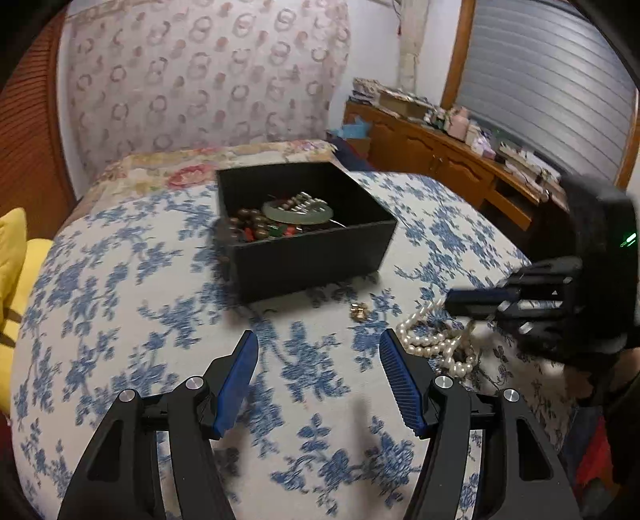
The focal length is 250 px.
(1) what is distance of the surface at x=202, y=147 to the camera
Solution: 165.3 centimetres
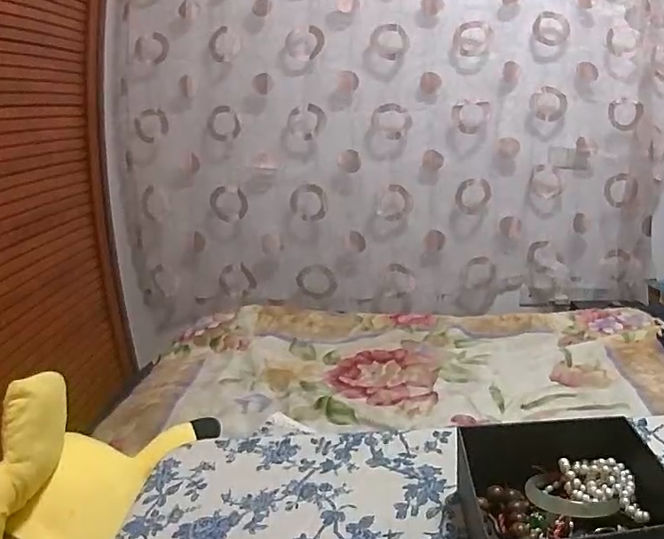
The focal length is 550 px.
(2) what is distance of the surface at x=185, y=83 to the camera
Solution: 211.2 centimetres
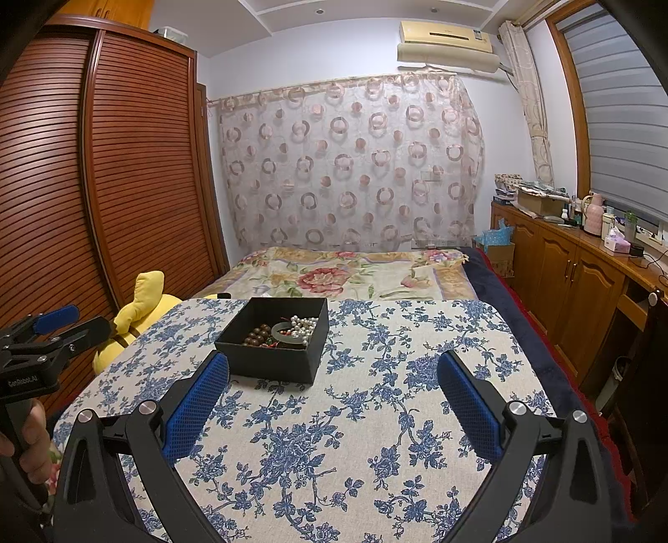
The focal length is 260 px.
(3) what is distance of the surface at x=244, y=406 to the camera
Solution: 27.4 centimetres
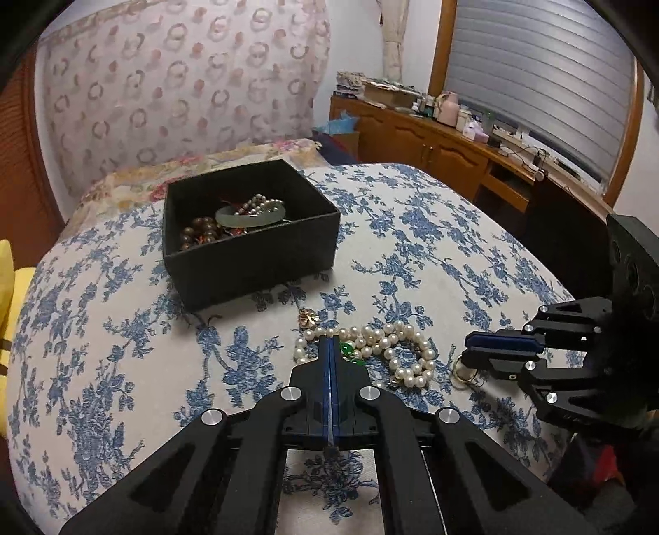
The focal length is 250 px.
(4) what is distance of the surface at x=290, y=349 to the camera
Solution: 16.5 centimetres
